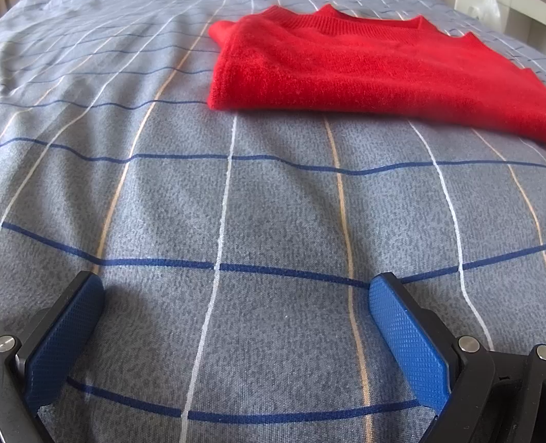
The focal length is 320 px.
Tell me the distance from the viewpoint to the spot at pixel x=342, y=300. Report lengths in cm. Number only.
9.1
Which is further off, the spot at pixel x=213, y=150 or the spot at pixel x=278, y=203?
spot at pixel x=213, y=150
What distance separates the spot at pixel x=342, y=300 from the spot at pixel x=377, y=10? Report lengths in cm. Number only.
51.6
Figure out whether the spot at pixel x=377, y=10 or the spot at pixel x=114, y=262 is nearer the camera.
spot at pixel x=114, y=262
Say the depth of the spot at pixel x=3, y=295. Report lengths in cm. Number only.
7.7
